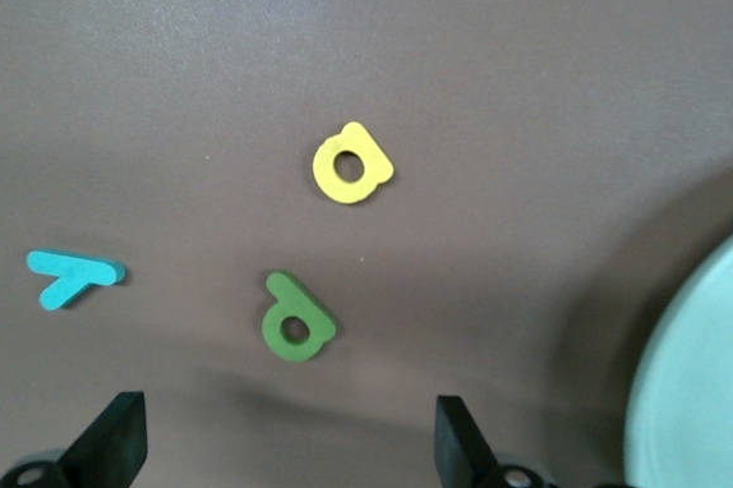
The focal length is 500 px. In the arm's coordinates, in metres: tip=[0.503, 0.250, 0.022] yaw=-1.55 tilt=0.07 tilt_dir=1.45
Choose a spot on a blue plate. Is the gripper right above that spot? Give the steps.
Blue plate: pixel (680, 408)
Where the gripper would land: (304, 373)
Offset right in the picture ≈ 0.136 m
Offset up in the picture ≈ -0.008 m
Picture right, in the arm's axes = (cos(yaw), sin(yaw)) = (cos(-1.55), sin(-1.55)) = (0.021, -1.000)
Picture up, in the arm's axes = (-sin(yaw), cos(yaw)) = (1.000, 0.021)
Move = offset right × picture right + offset up × picture up = 0.136 × (0.021, -1.000) + (-0.008) × (1.000, 0.021) = (-0.005, -0.136) m
New position = tip + move = (0.503, 0.250) + (-0.005, -0.136) = (0.498, 0.114) m
Length of the move = √((-0.005)² + (-0.136)²) = 0.136 m
Lined up (within 0.02 m)? 0.136 ≥ 0.02, so no
